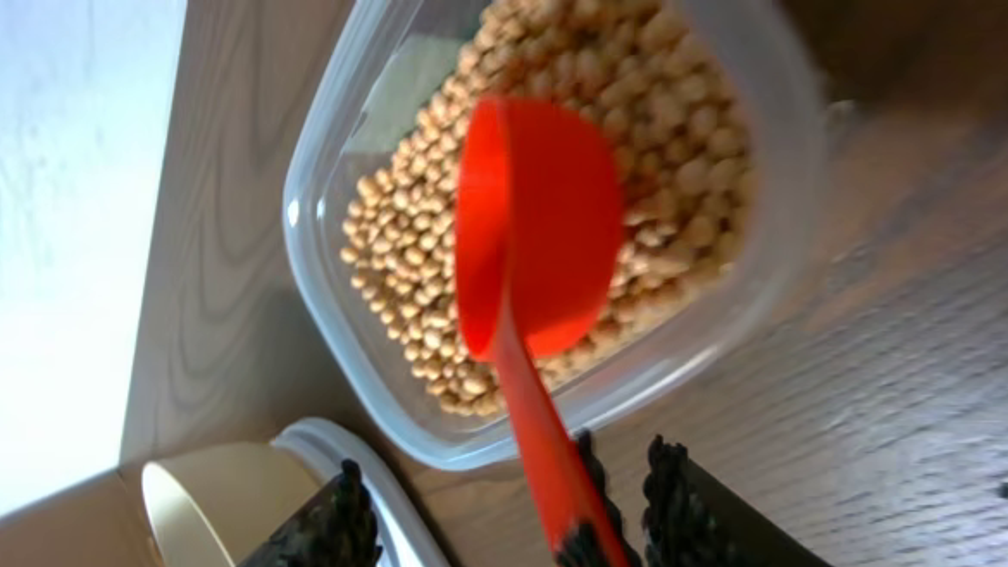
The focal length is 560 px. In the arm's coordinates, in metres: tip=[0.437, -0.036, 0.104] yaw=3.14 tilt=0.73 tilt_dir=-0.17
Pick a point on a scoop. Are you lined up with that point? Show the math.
Scoop: pixel (540, 197)
Spot straight below the gripper: (630, 410)
Error right in the image ≈ -0.018 m
Error up in the image ≈ 0.048 m
Image right, in the arm's axes = (cos(yaw), sin(yaw)) = (cos(3.14), sin(3.14)) = (-1.000, 0.002)
Image up, in the arm's axes = (-sin(yaw), cos(yaw)) = (-0.002, -1.000)
Move = error right × image right + error up × image up = -0.018 × (-1.000, 0.002) + 0.048 × (-0.002, -1.000) = (0.018, -0.048) m
Goal = tip + move = (0.437, -0.036) + (0.018, -0.048) = (0.455, -0.084) m
Length of the move = √(0.018² + (-0.048)²) = 0.051 m
Lined up (within 0.02 m)? 0.051 ≥ 0.02, so no
